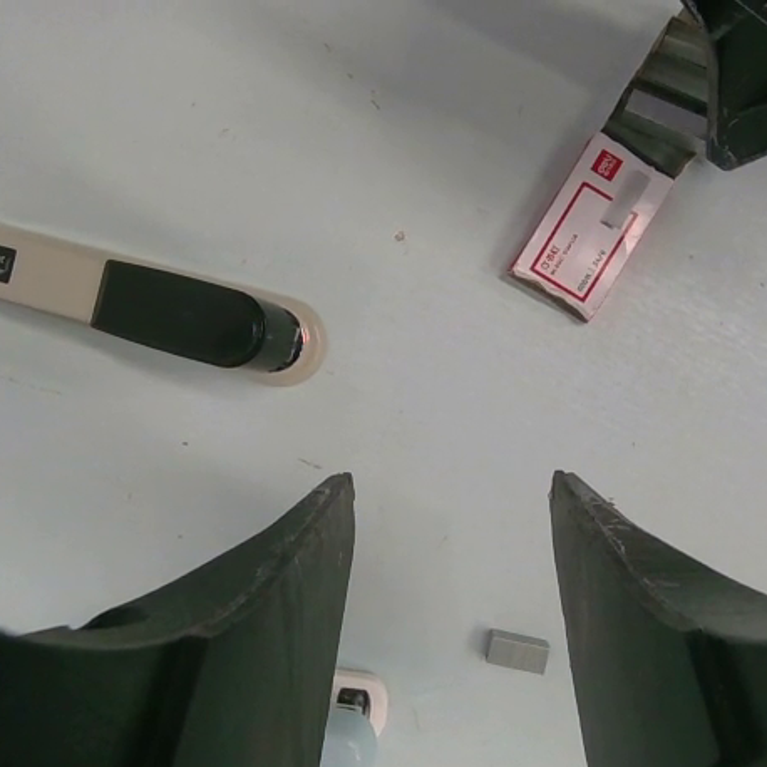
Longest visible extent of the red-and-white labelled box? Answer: 6.4 cm
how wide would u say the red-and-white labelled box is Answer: 3.8 cm
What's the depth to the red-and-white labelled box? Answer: 26.4 cm
